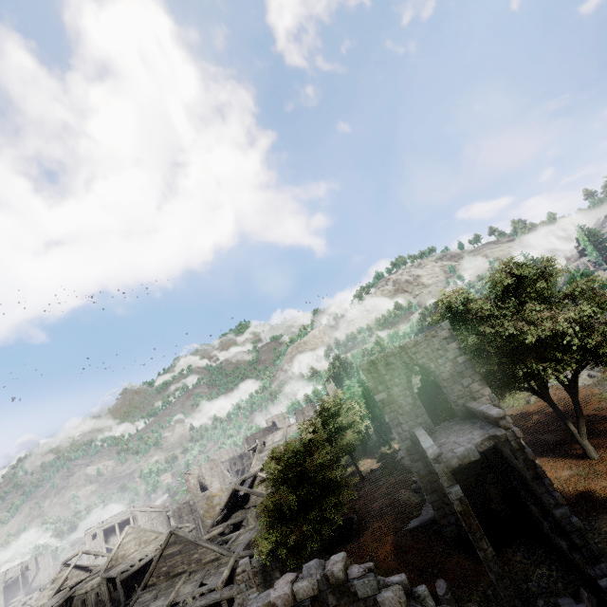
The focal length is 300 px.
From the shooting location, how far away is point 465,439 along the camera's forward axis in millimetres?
13664

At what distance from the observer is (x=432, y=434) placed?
17219 millimetres

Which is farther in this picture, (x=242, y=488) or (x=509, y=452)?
(x=242, y=488)

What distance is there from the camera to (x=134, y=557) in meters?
35.6

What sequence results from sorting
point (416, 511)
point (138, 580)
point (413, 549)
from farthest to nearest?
point (138, 580) > point (416, 511) > point (413, 549)

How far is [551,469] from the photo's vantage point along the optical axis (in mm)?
17734

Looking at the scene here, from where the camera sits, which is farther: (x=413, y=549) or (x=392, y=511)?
(x=392, y=511)

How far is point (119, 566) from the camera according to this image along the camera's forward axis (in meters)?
34.0

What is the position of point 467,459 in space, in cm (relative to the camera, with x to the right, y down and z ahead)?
(656, 625, 1216)

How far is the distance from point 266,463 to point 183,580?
514 inches

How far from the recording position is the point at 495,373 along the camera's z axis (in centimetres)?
1794

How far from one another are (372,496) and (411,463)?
9.88 m

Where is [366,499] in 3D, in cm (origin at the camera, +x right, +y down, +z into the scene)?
(514, 1597, 2475)

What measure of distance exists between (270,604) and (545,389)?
18590 millimetres

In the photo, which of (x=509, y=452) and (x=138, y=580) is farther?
(x=138, y=580)

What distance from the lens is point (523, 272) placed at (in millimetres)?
19391

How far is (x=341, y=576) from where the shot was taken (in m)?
7.72

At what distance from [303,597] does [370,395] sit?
2974 cm

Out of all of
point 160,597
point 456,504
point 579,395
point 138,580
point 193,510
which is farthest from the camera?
point 193,510

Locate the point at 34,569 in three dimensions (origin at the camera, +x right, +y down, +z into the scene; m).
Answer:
(-60.85, 60.21, 68.69)

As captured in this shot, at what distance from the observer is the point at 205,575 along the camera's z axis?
69.8 feet

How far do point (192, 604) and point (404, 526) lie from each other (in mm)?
14595

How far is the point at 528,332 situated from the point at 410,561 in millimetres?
13430
